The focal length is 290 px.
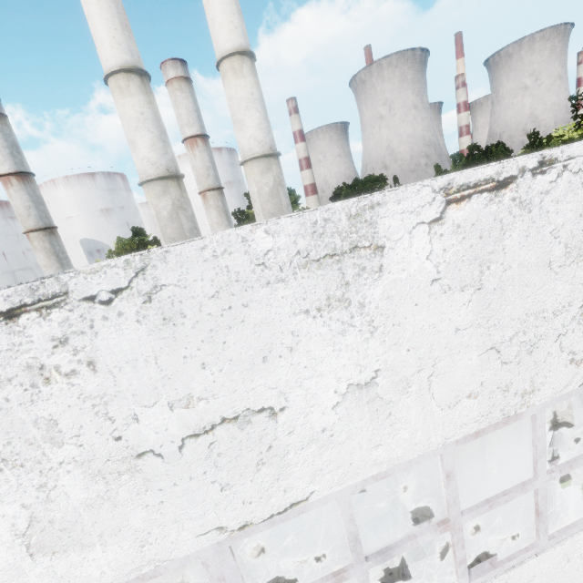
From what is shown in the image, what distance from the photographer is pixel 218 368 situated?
249 cm

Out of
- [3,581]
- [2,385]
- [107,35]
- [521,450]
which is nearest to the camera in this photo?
[2,385]

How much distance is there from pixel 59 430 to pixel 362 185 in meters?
30.9

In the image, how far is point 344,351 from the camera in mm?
2732

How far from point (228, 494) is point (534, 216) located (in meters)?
4.04

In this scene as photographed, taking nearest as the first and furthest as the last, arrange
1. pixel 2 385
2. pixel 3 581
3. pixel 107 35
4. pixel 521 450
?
pixel 2 385
pixel 3 581
pixel 521 450
pixel 107 35

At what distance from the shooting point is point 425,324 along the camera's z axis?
113 inches

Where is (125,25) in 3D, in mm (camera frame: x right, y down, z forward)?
(-9891, -15853, 17344)

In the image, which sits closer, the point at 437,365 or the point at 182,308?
the point at 182,308

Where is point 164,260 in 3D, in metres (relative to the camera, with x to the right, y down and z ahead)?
(-0.97, -0.24, 2.22)

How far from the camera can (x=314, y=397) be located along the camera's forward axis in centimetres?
276

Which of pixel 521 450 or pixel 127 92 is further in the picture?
pixel 127 92

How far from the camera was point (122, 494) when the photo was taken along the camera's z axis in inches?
99.3

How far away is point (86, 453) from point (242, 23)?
24590 mm

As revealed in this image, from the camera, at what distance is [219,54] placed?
18781 mm

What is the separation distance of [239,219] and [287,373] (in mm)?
23097

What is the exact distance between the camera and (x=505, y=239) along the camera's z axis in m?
2.89

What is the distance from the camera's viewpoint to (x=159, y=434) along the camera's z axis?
2490mm

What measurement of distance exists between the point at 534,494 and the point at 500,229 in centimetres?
373

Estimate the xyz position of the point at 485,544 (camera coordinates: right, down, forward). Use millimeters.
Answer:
(4311, 5603, 6461)

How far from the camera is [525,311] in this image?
3.13 m

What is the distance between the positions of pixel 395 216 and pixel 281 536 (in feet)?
29.1

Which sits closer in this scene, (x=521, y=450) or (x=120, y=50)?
(x=521, y=450)
